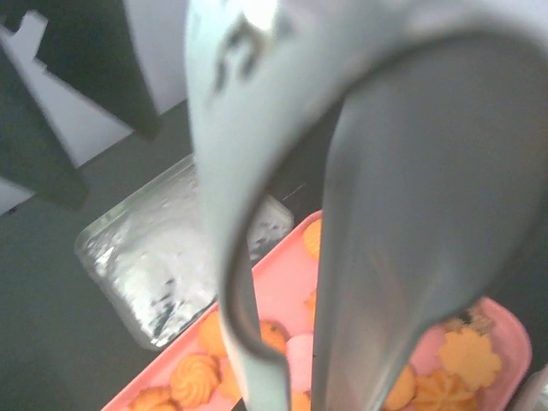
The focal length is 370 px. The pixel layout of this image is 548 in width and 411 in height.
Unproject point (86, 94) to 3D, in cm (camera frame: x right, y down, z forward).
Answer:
(-9.6, -5.7, 19.5)

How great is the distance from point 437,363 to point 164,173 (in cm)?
36.1

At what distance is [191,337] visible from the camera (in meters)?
0.325

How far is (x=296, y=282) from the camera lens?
34.5 centimetres

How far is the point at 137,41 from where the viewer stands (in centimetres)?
55.4

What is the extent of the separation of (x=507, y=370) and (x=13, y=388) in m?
0.410

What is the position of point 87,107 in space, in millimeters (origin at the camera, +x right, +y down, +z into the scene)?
(-266, -141, 546)

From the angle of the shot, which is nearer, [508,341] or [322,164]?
[508,341]

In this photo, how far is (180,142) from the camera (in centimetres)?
51.4

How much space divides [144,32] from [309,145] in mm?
311

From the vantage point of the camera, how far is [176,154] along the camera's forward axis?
49.9 cm

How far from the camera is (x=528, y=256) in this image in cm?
31.4

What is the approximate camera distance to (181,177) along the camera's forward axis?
0.463 m

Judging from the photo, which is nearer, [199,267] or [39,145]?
[39,145]

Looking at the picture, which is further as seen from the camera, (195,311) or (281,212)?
(281,212)

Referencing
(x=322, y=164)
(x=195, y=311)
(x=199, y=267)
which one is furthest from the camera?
(x=322, y=164)

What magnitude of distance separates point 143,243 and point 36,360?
0.461ft

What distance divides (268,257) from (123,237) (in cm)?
17.4

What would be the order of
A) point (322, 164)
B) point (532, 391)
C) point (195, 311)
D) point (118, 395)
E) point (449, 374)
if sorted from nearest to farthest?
1. point (532, 391)
2. point (449, 374)
3. point (118, 395)
4. point (195, 311)
5. point (322, 164)

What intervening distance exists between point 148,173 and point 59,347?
22.1 cm

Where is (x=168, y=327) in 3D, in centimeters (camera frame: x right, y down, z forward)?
(-9.6, 11.1, 34.3)

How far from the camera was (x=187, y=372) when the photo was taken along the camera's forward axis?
0.981 feet

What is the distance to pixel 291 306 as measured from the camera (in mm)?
330
